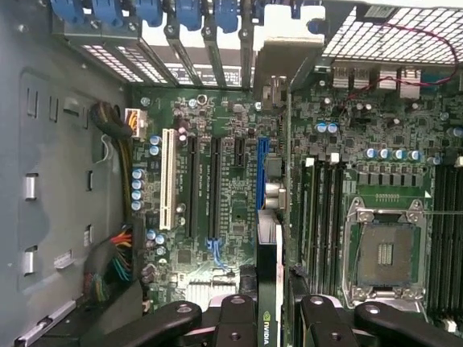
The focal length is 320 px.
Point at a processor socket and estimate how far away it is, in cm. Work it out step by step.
Location: (382, 258)
Edge pixels: (343, 252), (424, 256)
Size in the image = sqrt((424 - 343)**2 + (256 - 252)**2) = 81 px
Real size ~ 7.6 cm
Distance from the camera = focal length * real size / size in the image = 320 * 7.6 / 81 = 30.0 cm
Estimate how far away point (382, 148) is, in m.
0.287
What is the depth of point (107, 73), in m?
0.238
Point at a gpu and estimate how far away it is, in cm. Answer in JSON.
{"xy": [271, 302], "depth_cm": 13.3}
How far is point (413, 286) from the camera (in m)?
0.290
